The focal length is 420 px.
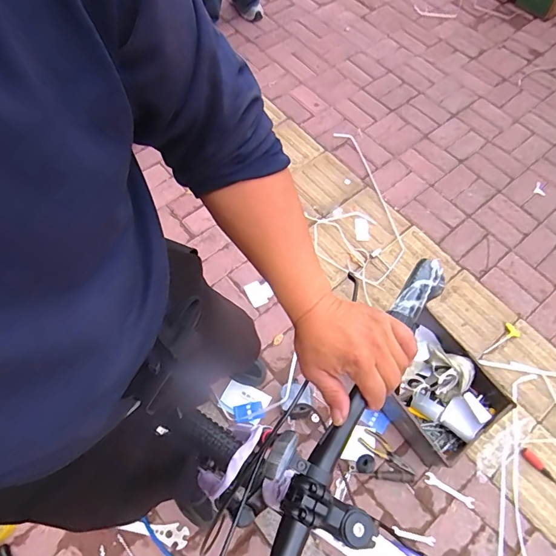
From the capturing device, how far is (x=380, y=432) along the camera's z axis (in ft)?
4.20

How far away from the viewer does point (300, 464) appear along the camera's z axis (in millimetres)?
431

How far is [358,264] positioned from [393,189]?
428 millimetres

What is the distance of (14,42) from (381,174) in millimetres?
1694

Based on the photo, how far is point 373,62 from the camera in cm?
221.3

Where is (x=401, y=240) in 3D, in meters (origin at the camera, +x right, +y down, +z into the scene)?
(0.465, -0.140, 1.574)

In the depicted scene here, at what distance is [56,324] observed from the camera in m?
0.26

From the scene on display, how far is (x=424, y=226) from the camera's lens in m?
1.61

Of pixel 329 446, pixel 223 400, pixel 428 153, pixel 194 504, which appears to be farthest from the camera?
pixel 428 153

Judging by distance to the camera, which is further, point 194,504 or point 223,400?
point 223,400

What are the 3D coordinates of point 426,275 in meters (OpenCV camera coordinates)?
(0.183, -0.003, 0.515)

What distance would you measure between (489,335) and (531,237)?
1.586ft

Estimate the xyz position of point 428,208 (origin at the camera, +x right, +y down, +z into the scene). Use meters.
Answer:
(0.611, -0.284, 1.695)

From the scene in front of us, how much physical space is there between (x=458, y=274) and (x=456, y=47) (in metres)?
1.36

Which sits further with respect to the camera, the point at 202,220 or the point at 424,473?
the point at 202,220

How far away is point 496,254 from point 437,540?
990 mm

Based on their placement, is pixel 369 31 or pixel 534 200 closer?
pixel 534 200

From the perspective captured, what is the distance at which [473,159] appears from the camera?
177.0 centimetres

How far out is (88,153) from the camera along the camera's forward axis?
240 millimetres

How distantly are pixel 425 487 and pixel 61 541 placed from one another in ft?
3.36

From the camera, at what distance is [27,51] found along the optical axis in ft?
0.63

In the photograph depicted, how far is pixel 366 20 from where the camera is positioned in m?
2.35

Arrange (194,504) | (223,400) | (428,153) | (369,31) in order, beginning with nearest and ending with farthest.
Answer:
(194,504) < (223,400) < (428,153) < (369,31)
